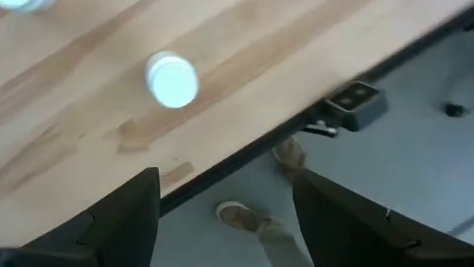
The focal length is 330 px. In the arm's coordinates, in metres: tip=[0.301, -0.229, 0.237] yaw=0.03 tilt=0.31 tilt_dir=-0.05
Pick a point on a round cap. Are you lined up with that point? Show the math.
Round cap: pixel (172, 77)
Where the gripper would land: (147, 75)
Offset right in the image ≈ 0.017 m
Offset up in the image ≈ 0.000 m
Image right, in the arm's axes = (cos(yaw), sin(yaw)) = (cos(0.03), sin(0.03)) = (1.000, 0.030)
Image up, in the arm's axes = (-sin(yaw), cos(yaw)) = (-0.030, 1.000)
Move = offset right × image right + offset up × image up = 0.017 × (1.000, 0.030) + 0.000 × (-0.030, 1.000) = (0.017, 0.001) m
Target = tip + move = (0.301, -0.229) + (0.017, 0.001) = (0.318, -0.228) m
Distance to move = √(0.017² + 0.001²) = 0.017 m
Lined up (within 0.02 m)? 0.017 < 0.02, so yes
